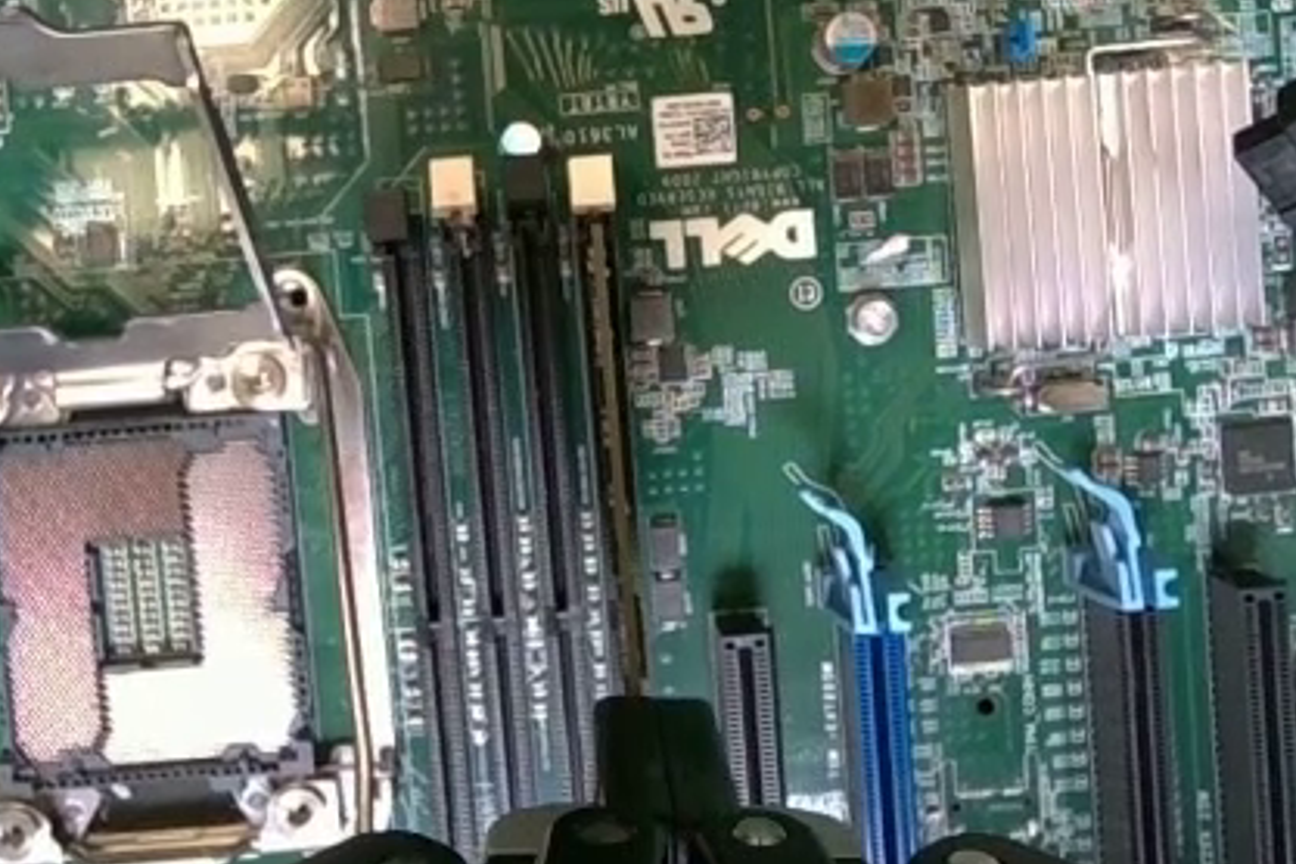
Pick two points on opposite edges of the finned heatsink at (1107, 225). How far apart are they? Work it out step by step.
Real size ~ 4.1 cm
Edge pixels: (1096, 76), (1116, 336)
Size in pixels = sqrt((1116 - 1096)**2 + (336 - 76)**2) = 261 px
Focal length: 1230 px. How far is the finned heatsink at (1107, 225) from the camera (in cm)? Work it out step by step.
Distance = focal length * real size / size in pixels = 1230 * 4.1 / 261 = 19.3 cm
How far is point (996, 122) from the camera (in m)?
0.190
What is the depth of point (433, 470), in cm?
19.9
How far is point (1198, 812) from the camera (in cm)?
20.2
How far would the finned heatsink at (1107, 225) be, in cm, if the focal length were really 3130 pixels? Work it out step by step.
Distance = focal length * real size / size in pixels = 3130 * 4.1 / 261 = 49.2 cm
